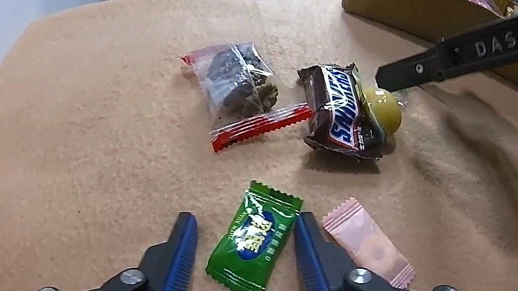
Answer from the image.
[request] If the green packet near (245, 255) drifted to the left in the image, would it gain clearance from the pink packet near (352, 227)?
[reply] yes
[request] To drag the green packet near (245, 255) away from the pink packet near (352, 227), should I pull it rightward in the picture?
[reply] no
